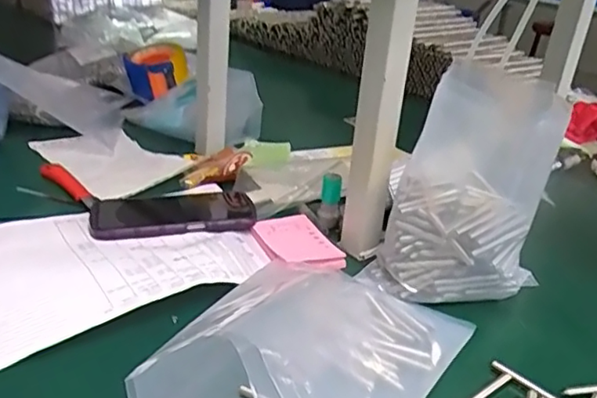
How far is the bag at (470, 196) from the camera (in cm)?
54.2
